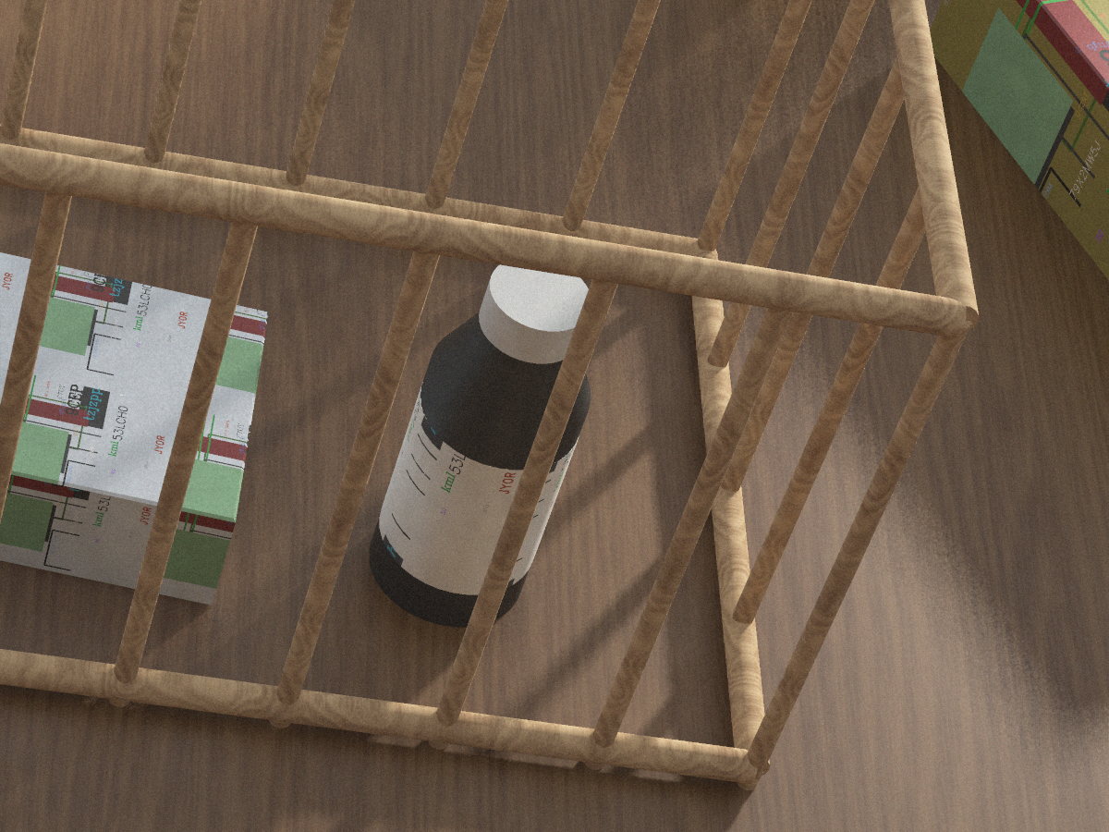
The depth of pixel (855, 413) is 121.7cm.
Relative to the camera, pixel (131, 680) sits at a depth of 104.5cm.
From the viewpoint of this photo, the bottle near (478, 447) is 105.4cm away.
